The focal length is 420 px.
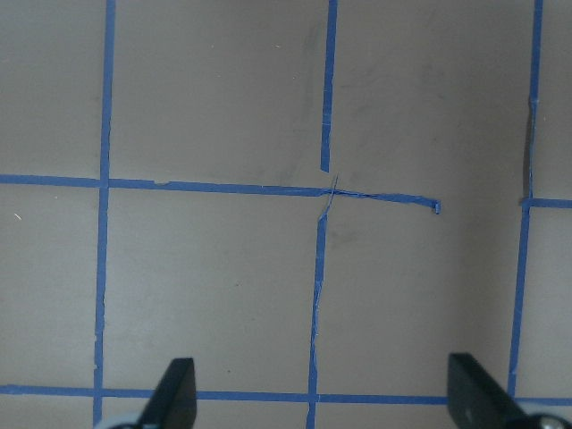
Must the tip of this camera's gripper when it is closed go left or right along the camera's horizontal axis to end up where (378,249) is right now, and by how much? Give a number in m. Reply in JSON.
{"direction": "right", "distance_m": 0.093}

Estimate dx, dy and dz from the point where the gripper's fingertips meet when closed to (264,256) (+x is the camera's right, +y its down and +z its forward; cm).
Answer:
(-3.7, -1.2, 31.2)

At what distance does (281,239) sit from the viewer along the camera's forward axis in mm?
472

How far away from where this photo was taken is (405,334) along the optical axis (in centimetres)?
48.5

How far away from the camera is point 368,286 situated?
1.574ft

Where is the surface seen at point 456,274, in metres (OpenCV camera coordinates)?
(0.197, 0.069, 0.484)

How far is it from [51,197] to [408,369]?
0.45 meters

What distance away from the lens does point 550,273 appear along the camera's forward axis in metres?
0.49

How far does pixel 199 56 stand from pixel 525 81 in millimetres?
370

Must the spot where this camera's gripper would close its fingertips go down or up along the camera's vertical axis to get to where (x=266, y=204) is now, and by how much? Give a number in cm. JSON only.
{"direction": "up", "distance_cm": 7.1}

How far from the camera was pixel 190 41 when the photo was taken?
0.46 m

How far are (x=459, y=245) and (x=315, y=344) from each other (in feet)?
0.67

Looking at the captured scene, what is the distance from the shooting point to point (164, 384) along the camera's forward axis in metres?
0.12

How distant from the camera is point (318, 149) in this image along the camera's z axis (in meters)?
0.47

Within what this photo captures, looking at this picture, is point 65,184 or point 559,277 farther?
point 559,277

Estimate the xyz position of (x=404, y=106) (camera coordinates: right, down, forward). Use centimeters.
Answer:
(13.3, -12.4, 47.0)

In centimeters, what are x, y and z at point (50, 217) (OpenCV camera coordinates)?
(-26.2, 0.2, 45.9)

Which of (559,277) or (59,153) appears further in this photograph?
(559,277)

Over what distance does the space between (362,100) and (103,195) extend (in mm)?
308

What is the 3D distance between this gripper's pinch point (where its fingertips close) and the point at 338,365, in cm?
34.7

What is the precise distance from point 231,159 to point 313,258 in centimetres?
14.6

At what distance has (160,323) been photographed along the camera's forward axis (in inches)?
18.55

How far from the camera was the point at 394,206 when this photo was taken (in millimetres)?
476

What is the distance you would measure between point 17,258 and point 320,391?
37.5 centimetres
